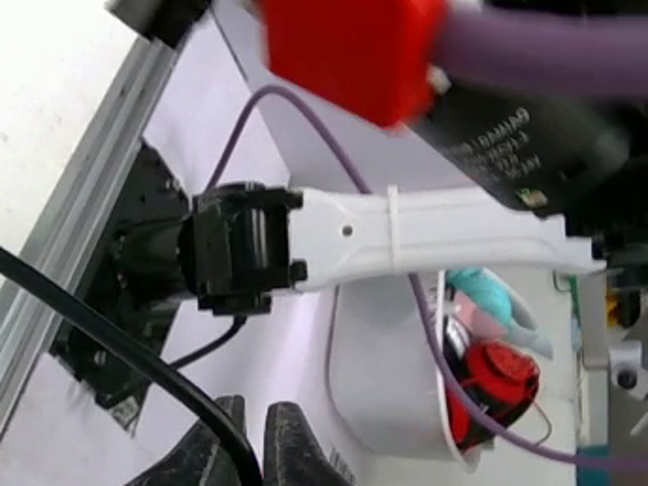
Along the viewing direction, how far away is the point at [95, 251]?
1: 25.2 centimetres
2: 52.0 centimetres
2: 52.0 centimetres
Would you say the point at [511, 323] or the point at [159, 144] is farther from the camera?
1: the point at [159, 144]
2: the point at [511, 323]
2: the point at [511, 323]
From where this photo was taken, how far away is the point at [279, 249]?
1: 48.0 centimetres
2: 75.3 centimetres
1: 48.0 centimetres
Can you tell if the point at [377, 468] is closer to the camera than the point at [351, 91]?
1: Yes
2: No
2: No
what is distance of the point at [42, 468] to the camera
1: 25.0 centimetres
2: 14.0 centimetres
3: 44.9 centimetres
4: 80.4 centimetres
3: 44.9 centimetres
How far would I have to move to get from the point at [159, 144] to the point at [279, 249] in a straight line?
1: 29.8 centimetres
2: 20.2 centimetres
2: 20.2 centimetres
